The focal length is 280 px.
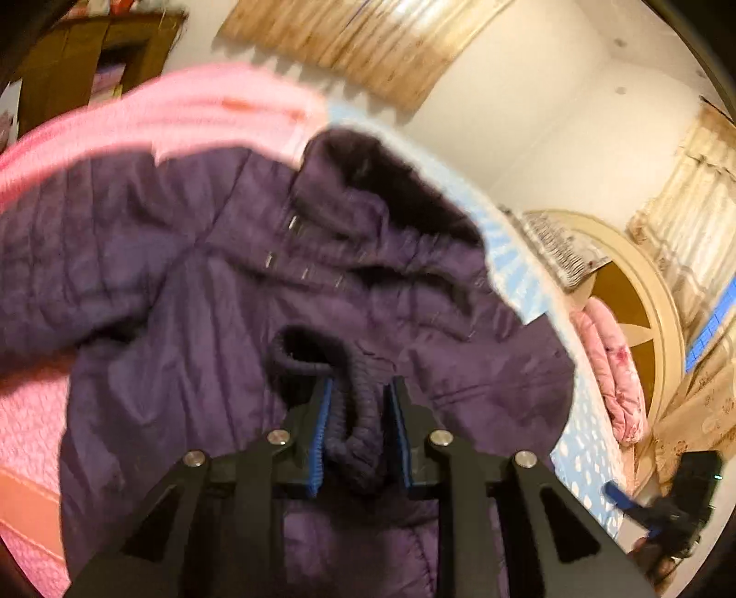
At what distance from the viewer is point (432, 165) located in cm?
85.2

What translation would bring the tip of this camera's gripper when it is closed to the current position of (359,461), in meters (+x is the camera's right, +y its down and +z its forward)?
(0.001, 0.017, -0.042)

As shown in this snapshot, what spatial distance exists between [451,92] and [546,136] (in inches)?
33.81

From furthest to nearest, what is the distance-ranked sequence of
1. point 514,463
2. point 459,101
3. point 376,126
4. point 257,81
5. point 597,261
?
1. point 459,101
2. point 597,261
3. point 376,126
4. point 257,81
5. point 514,463

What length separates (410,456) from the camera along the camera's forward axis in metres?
0.069

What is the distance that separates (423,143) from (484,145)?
484 millimetres

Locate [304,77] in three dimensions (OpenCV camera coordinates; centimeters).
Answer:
(-33.2, -144.0, 125.8)

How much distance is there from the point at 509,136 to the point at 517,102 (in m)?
0.301

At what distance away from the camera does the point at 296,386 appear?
0.381 feet

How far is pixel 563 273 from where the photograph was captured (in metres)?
1.056

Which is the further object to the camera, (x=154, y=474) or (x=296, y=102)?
(x=296, y=102)

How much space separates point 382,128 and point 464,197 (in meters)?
0.381

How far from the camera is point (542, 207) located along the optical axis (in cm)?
148.8

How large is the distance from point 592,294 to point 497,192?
116.9cm

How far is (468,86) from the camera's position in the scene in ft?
4.353

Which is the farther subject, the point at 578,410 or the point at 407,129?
the point at 407,129

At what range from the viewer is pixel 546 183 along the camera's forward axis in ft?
4.864

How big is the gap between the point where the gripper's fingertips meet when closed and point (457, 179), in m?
1.124

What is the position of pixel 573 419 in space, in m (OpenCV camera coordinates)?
(0.342, 0.169, 0.329)

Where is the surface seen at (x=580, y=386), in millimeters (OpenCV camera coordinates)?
(467, 155, 446)

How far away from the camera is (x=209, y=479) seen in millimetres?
56

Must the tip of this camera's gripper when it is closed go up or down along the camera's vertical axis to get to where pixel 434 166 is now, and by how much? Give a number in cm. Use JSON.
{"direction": "up", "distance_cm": 54.5}

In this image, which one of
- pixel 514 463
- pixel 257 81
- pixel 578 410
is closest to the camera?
pixel 514 463

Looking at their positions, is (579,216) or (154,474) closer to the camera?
(154,474)

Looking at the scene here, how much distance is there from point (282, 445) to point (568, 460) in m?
0.375

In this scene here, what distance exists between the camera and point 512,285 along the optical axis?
473mm

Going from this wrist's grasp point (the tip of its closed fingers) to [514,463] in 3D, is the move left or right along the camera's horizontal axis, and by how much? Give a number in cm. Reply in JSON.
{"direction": "right", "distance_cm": 4.3}
